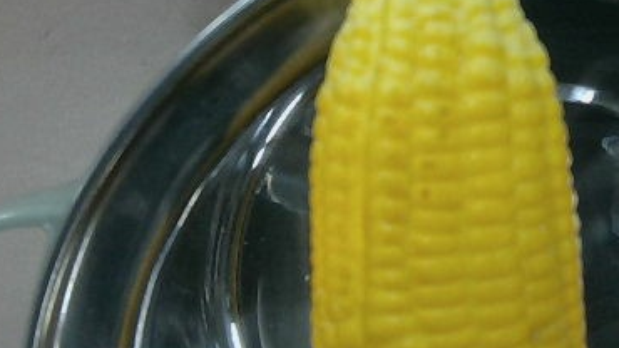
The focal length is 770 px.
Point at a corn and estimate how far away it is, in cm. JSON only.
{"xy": [450, 332], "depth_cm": 12.8}
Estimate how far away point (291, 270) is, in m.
0.239
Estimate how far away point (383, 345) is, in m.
0.131
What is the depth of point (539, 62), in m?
0.133
